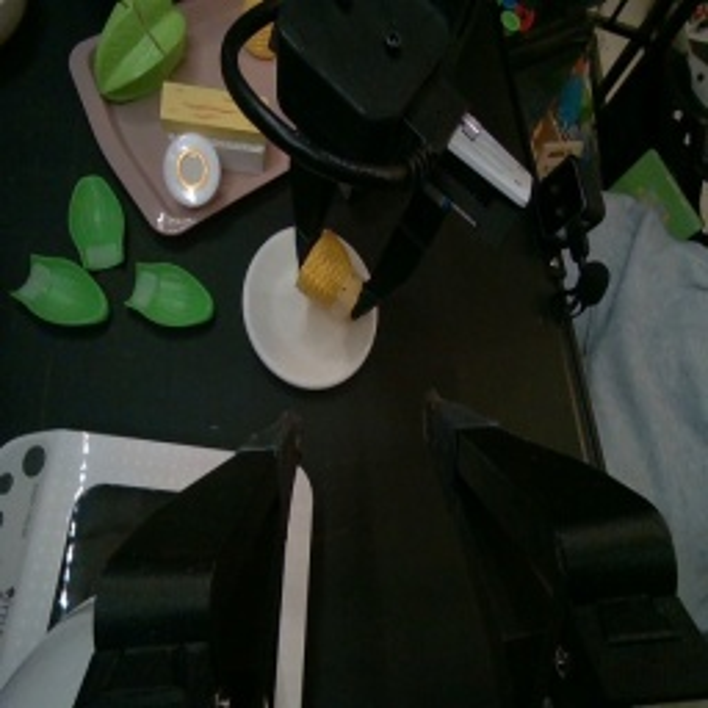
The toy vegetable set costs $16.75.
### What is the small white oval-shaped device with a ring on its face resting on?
It is resting on the pink tray.

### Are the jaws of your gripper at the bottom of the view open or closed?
Open

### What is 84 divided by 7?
84 divided by 7 is 12.

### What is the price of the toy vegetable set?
The toy vegetable set costs $16.75.

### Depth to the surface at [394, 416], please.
35.2 centimetres

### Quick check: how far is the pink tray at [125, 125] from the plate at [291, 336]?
19.4 centimetres

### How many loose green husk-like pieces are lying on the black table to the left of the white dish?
There are three green pieces lying on the table there.

